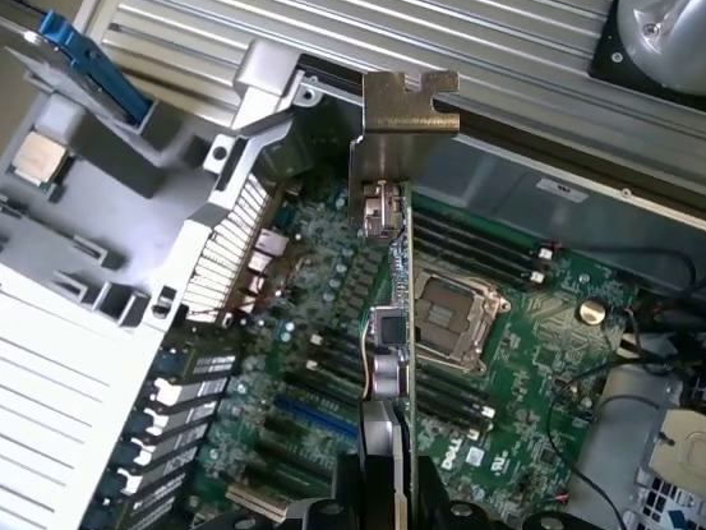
Query: Can you see whether the spot at [221, 235] or the spot at [489, 225] is farther from the camera?
(A) the spot at [489, 225]
(B) the spot at [221, 235]
Result: A
Query: Is the spot at [456, 351] less than 24 cm out from the lens?
(A) No
(B) Yes
Result: A
Query: From where this photo was taken, how far away is the spot at [125, 146]?
(A) 65.9 cm
(B) 181.7 cm
(C) 39.7 cm
(D) 109.4 cm
Result: C
Query: depth of the spot at [272, 350]
(A) 42.5 cm
(B) 26.6 cm
(C) 68.0 cm
Result: A
